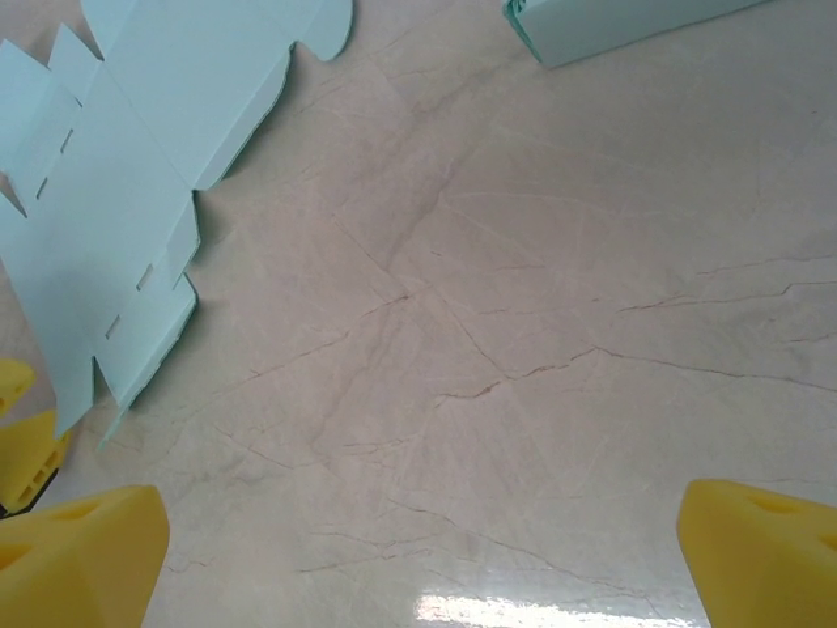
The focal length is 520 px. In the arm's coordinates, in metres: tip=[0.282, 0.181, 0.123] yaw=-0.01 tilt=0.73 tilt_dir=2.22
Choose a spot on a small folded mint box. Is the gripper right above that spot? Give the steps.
Small folded mint box: at (615, 25)
Going straight down, the gripper lands at: (565, 433)
Error right in the image ≈ 0.028 m
Error up in the image ≈ 0.140 m
Image right, in the arm's axes = (cos(yaw), sin(yaw)) = (cos(-0.01), sin(-0.01)) = (1.000, -0.010)
Image up, in the arm's axes = (-sin(yaw), cos(yaw)) = (0.010, 1.000)
Move = error right × image right + error up × image up = 0.028 × (1.000, -0.010) + 0.140 × (0.010, 1.000) = (0.029, 0.140) m
New position = tip + move = (0.282, 0.181) + (0.029, 0.140) = (0.311, 0.321) m
Distance to move = √(0.029² + 0.140²) = 0.143 m
Lined up (within 0.02 m)? 0.143 ≥ 0.02, so no
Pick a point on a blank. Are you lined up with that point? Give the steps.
Blank: at (118, 195)
Going straight down, the gripper lands at: (565, 433)
Error right in the image ≈ -0.285 m
Error up in the image ≈ 0.140 m
Image right, in the arm's axes = (cos(yaw), sin(yaw)) = (cos(-0.01), sin(-0.01)) = (1.000, -0.010)
Image up, in the arm's axes = (-sin(yaw), cos(yaw)) = (0.010, 1.000)
Move = error right × image right + error up × image up = -0.285 × (1.000, -0.010) + 0.140 × (0.010, 1.000) = (-0.284, 0.143) m
New position = tip + move = (0.282, 0.181) + (-0.284, 0.143) = (-0.002, 0.324) m
Distance to move = √((-0.284)² + 0.143²) = 0.318 m
Lined up (within 0.02 m)? 0.318 ≥ 0.02, so no
